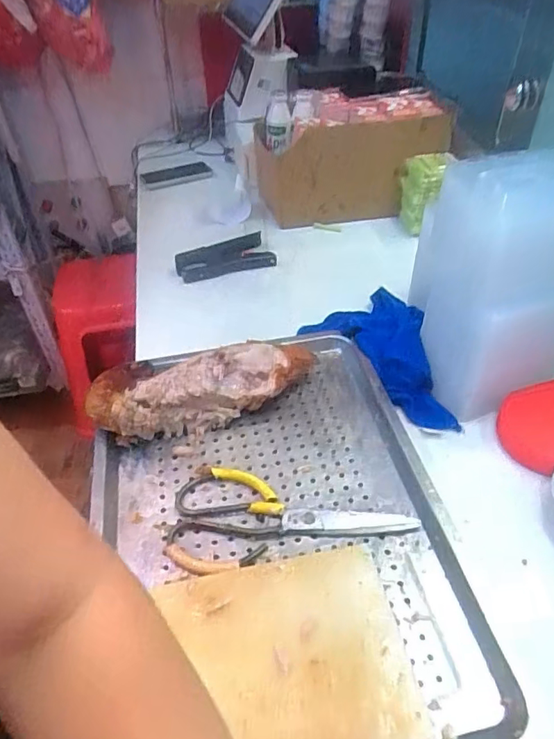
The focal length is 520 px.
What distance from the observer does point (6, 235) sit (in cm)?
145.6

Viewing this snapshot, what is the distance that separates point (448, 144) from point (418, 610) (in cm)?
77.7

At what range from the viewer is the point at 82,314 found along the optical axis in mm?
1535

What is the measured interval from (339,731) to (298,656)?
0.06m

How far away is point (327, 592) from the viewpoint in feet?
1.49

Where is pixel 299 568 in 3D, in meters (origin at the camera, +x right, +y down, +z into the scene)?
(0.020, 0.180, 0.474)

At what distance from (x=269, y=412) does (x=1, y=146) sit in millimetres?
1394

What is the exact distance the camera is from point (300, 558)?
1.588 feet

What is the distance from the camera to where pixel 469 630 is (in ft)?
1.45

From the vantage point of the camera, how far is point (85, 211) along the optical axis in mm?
1828

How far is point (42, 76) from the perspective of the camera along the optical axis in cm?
162.9

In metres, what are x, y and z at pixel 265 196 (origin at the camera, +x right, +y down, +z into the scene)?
(-0.027, -0.408, 1.238)

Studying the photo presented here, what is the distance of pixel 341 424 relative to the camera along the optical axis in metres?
0.61

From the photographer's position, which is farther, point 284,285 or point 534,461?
point 284,285

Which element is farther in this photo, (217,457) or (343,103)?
(343,103)

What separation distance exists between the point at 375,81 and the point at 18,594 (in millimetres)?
1162

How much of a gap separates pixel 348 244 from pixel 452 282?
40.7 cm

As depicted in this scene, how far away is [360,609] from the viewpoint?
444 millimetres

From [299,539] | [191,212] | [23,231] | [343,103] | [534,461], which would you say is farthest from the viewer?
[23,231]

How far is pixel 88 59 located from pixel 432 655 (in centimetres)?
172.6

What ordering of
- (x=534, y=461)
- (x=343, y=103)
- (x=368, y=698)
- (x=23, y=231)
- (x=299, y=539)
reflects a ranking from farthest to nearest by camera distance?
1. (x=23, y=231)
2. (x=343, y=103)
3. (x=534, y=461)
4. (x=299, y=539)
5. (x=368, y=698)

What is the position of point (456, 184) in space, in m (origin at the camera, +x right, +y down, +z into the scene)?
(0.197, -0.203, 0.574)

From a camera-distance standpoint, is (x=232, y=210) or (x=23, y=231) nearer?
(x=232, y=210)
